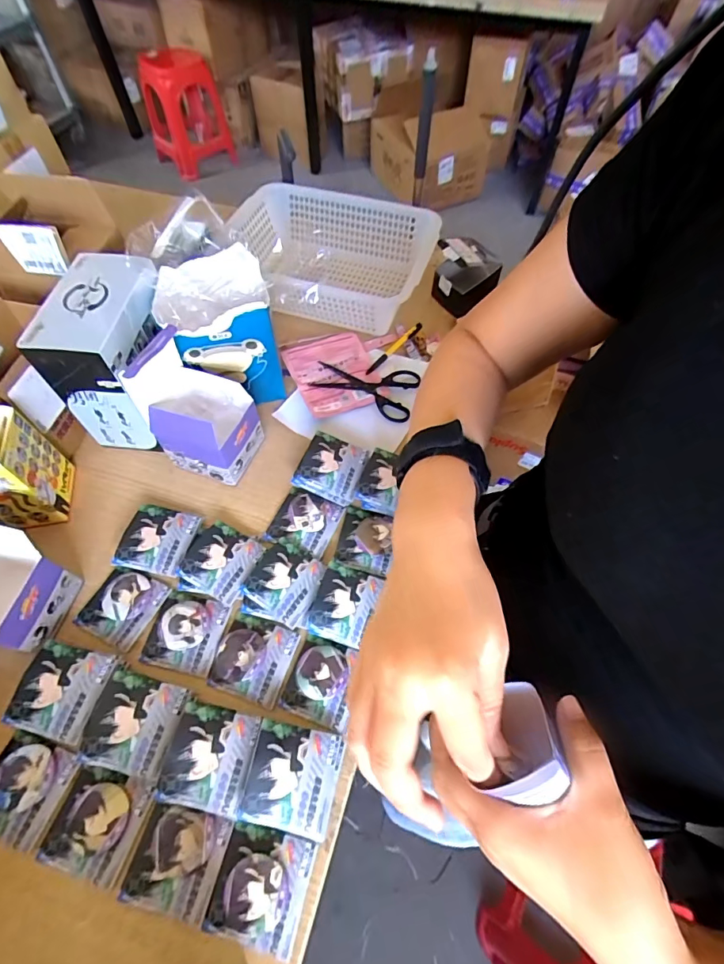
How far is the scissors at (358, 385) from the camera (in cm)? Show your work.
Opposite edges: (310, 382), (405, 422)
Actual size parallel to the image plane ≈ 16.2 cm
Size in the image = √((405 − 310)² + (422 − 382)²) = 103 px
Focal length ≈ 450 px
Distance = focal length × actual size / size in the image = 450 × 16.2 / 103 = 70.8 cm
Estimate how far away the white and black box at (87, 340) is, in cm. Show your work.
Opposite edges: (102, 253), (103, 447)
Actual size parallel to the image plane ≈ 26.5 cm
Size in the image = √((103 − 102)² + (447 − 253)²) = 194 px
Distance = focal length × actual size / size in the image = 450 × 26.5 / 194 = 61.5 cm
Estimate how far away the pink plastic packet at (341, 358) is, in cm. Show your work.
Opposite edges: (294, 382), (370, 358)
Actual size parallel to the image plane ≈ 12.8 cm
Size in the image = √((370 − 294)² + (382 − 358)²) = 80 px
Distance = focal length × actual size / size in the image = 450 × 12.8 / 80 = 72.0 cm
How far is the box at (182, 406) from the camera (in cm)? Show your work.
Opposite edges: (137, 355), (250, 463)
Actual size parallel to the image plane ≈ 20.2 cm
Size in the image = √((250 − 137)² + (463 − 355)²) = 156 px
Distance = focal length × actual size / size in the image = 450 × 20.2 / 156 = 58.3 cm
